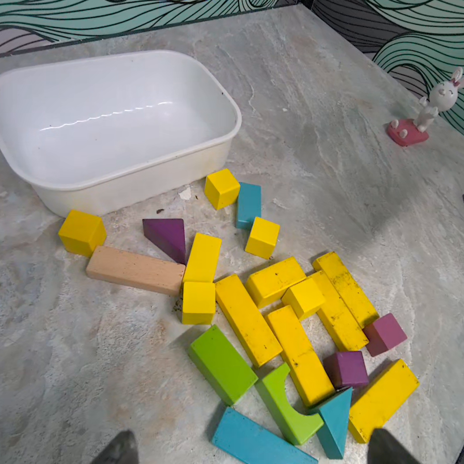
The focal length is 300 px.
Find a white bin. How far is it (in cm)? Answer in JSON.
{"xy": [132, 184], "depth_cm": 30.2}
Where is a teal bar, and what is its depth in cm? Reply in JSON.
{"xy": [263, 452], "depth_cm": 24.7}
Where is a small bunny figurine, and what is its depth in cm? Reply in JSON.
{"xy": [435, 98], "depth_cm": 49.3}
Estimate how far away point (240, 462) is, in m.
0.251
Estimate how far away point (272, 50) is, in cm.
56.9
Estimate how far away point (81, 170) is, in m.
0.344
